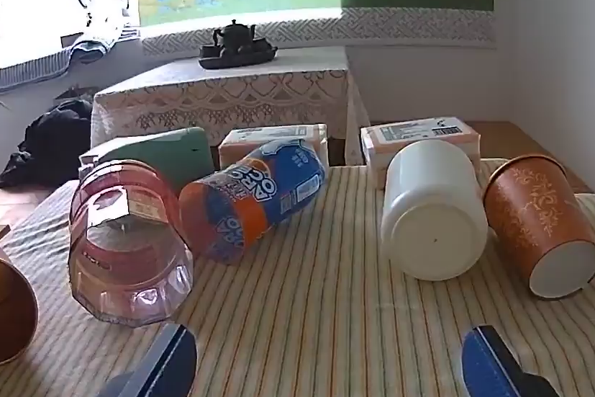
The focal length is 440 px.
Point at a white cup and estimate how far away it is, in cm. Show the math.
Position in the image: (434, 228)
Endpoints: (384, 203), (485, 216)
Apparent span = sqrt((485 - 384)^2 + (216 - 203)^2) = 102 px
True span: about 6.6 cm
Depth = focal length * true span / apparent span = 440 * 6.6 / 102 = 28.5 cm
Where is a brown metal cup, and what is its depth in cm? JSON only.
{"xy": [534, 215], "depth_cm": 26.0}
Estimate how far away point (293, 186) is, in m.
0.356
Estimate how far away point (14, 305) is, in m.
0.261
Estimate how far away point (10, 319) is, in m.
0.255
